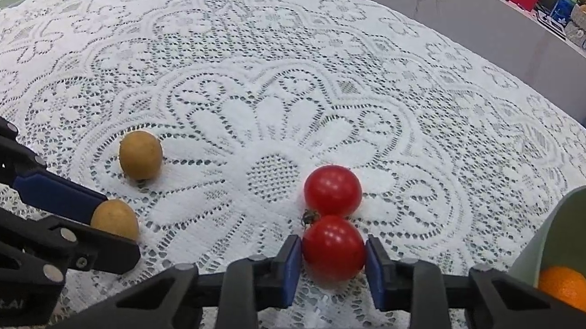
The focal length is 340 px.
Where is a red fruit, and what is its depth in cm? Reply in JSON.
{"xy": [333, 247], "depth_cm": 14.0}
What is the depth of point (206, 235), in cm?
16.4
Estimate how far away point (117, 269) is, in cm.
12.4
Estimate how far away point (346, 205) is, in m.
0.175
